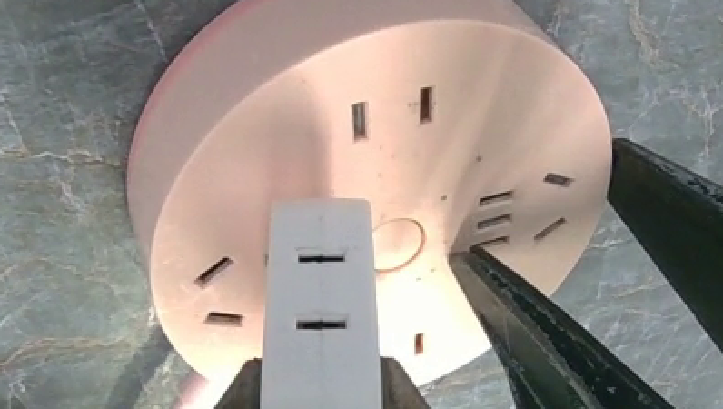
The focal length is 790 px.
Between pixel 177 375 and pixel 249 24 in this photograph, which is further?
pixel 177 375

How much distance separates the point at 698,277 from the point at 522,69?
0.063m

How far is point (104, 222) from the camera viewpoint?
170 millimetres

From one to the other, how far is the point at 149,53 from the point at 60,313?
69 mm

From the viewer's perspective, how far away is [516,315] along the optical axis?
0.151 metres

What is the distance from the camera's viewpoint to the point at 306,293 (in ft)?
0.408

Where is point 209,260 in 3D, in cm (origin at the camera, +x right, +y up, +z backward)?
(-2.9, -1.1, -14.7)

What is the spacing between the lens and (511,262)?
0.177m

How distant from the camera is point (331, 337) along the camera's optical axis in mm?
120

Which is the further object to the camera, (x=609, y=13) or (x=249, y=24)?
(x=609, y=13)

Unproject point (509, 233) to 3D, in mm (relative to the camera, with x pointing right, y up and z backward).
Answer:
(32, -7, -171)

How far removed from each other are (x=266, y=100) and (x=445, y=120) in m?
0.035

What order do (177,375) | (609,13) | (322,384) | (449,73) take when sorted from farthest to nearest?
(177,375)
(609,13)
(449,73)
(322,384)

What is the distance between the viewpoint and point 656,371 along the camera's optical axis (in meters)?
0.293

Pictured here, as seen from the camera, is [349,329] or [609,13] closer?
[349,329]

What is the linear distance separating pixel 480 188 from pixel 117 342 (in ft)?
0.324

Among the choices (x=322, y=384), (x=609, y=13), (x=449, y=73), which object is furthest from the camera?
(x=609, y=13)

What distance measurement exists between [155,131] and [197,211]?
18 millimetres

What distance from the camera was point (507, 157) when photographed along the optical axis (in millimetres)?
157

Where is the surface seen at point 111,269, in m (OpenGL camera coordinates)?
(-0.058, -0.015, -0.178)

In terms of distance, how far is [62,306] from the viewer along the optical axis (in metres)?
0.180

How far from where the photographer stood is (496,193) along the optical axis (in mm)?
163

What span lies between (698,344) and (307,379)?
8.67 inches
